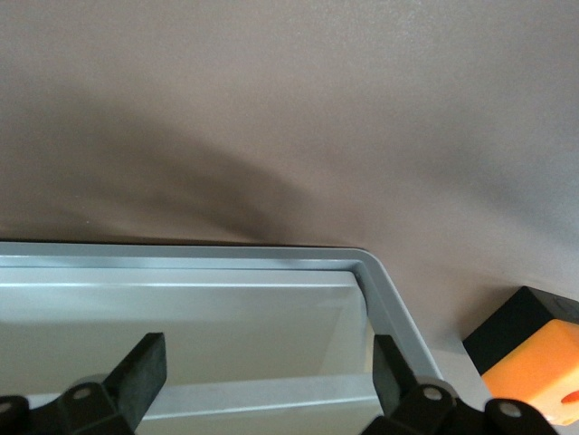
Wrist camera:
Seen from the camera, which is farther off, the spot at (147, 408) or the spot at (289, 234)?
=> the spot at (289, 234)
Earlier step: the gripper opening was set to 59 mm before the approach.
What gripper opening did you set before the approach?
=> 59 mm
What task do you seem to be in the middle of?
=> I may be moving things into or out of a pale, shallow container, but this one view doesn't make the task certain.
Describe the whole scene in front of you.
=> A pale container with a rounded grey rim fills the lower left of my view, and my two black gripper fingers reach in from the bottom edge. An orange and black blocky object is partly cut off at the right. The rest is a plain greyish-beige surface with soft shadows across it.
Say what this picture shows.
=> My open black gripper is over a pale tray-like container with a grey rim on a plain surface, with an orange and black object at the right edge.
